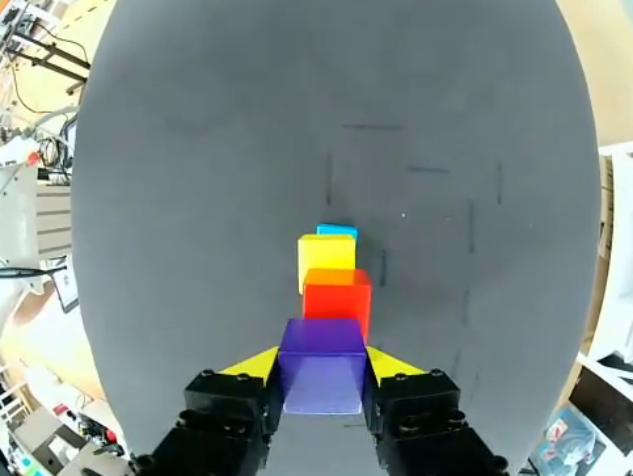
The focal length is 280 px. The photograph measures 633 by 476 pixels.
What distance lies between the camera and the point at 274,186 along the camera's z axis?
0.761 ft

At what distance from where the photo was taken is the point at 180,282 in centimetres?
24.8

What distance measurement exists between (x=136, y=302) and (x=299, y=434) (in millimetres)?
235

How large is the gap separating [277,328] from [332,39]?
0.28 meters

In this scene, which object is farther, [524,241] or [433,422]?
[524,241]

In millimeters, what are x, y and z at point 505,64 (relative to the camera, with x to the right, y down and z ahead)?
(194, -188, 199)

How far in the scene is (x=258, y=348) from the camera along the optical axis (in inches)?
9.76

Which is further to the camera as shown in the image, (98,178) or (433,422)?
(98,178)

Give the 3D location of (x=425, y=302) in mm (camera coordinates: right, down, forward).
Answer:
(98, 58, 232)

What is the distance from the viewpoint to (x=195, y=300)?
248 millimetres

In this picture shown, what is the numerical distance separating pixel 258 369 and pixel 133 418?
0.40m

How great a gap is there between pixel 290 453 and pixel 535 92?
1.659 feet

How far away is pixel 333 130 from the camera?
224mm

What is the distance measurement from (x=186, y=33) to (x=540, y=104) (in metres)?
0.40

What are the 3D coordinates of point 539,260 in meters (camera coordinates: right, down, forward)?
(0.229, 0.020, 0.217)

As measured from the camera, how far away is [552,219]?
8.34 inches

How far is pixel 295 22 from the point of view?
21.4cm

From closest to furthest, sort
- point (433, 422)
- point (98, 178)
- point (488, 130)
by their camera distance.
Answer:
point (433, 422) → point (488, 130) → point (98, 178)

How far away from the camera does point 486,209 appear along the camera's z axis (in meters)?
0.22

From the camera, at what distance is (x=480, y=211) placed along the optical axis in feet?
0.72

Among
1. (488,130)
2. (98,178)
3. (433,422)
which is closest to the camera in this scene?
(433,422)

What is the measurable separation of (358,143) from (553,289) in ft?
0.86

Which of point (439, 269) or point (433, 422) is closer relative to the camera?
point (433, 422)
